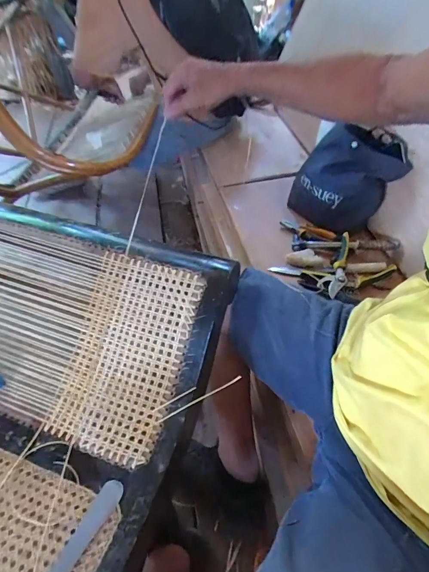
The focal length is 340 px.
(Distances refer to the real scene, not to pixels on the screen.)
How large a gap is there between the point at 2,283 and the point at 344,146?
0.769 m

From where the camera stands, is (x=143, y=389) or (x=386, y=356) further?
(x=143, y=389)

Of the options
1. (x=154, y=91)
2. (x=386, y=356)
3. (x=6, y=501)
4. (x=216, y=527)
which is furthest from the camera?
(x=154, y=91)

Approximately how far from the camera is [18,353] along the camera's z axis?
58.1 centimetres

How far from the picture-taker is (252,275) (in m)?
0.640

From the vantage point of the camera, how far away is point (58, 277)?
59.1cm

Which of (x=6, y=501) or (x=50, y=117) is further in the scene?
(x=50, y=117)

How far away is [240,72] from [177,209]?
3.071 ft

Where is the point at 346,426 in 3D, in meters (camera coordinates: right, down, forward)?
(0.151, 0.161, 0.388)

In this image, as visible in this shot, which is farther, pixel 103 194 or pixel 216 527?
pixel 103 194

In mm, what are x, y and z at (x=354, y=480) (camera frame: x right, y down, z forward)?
(166, 231, 403)

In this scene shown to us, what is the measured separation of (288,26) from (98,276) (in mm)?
1526

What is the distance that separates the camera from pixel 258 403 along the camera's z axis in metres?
0.727

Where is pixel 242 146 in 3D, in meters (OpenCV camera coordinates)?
(0.103, -0.515, 1.255)

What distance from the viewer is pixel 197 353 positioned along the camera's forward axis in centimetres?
52.6

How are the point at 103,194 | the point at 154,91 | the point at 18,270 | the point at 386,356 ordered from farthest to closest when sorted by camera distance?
the point at 103,194
the point at 154,91
the point at 18,270
the point at 386,356

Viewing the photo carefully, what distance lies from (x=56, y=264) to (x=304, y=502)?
528 millimetres

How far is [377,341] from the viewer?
35.7cm

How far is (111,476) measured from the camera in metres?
0.480

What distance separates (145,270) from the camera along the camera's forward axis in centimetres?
56.0

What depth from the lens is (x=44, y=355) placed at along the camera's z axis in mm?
569

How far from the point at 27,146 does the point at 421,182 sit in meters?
0.941

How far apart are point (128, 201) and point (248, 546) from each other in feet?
4.635
